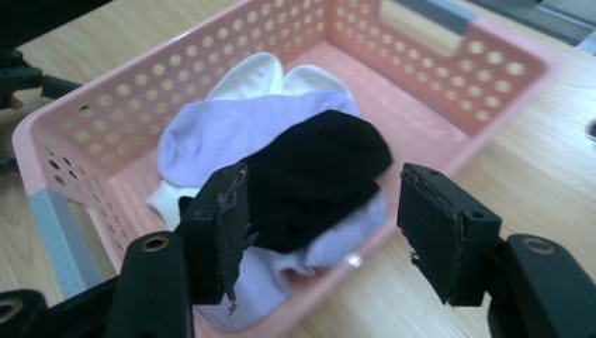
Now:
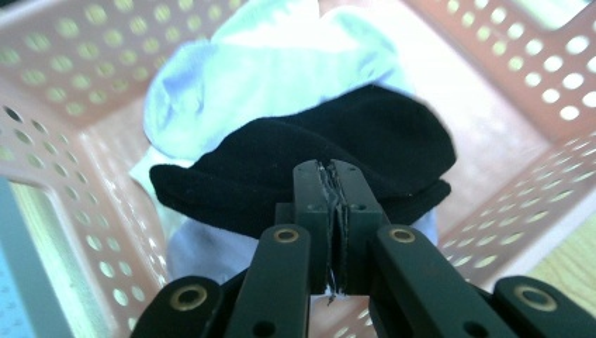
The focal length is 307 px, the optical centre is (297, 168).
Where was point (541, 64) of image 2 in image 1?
[451, 83]
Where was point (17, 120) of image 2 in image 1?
[70, 165]
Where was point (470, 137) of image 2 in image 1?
[412, 145]
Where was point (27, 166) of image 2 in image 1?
[76, 192]
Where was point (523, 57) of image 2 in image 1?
[438, 81]
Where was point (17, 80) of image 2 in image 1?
[71, 139]
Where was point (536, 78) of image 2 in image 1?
[452, 94]
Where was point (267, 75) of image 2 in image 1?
[248, 119]
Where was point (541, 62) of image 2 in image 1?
[451, 82]
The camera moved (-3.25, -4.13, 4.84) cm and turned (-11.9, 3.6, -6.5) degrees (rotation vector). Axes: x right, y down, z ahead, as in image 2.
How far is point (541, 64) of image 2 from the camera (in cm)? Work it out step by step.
Match in image 1: (451, 83)
Lens distortion: small
Corrected for the turn = (451, 83) rotated by (11.9, -3.6, 6.5) degrees = (451, 32)
Parallax in x = 451 - 541 = -90 px
Pixels from centre = 451 - 297 = 154 px
Depth = (focal length * move right - pixels from centre * move ahead) / parallax = (307 * (-3.25) - 154 * 4.84) / (-90) = (-997.75 - 745.36) / (-90) = -1743.11 / (-90) = 19.4 cm
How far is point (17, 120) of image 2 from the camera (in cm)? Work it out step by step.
Match in image 1: (70, 165)
Lens distortion: small
Corrected for the turn = (70, 165) rotated by (11.9, -3.6, 6.5) degrees = (36, 69)
Parallax in y = 69 - 120 = -51 px
Pixels from centre = 69 - 168 = -99 px
Depth = (focal length * move down - pixels from centre * move ahead) / parallax = (307 * (-4.13) - (-99) * 4.84) / (-51) = (-1267.91 - (-479.16)) / (-51) = -788.75 / (-51) = 15.5 cm
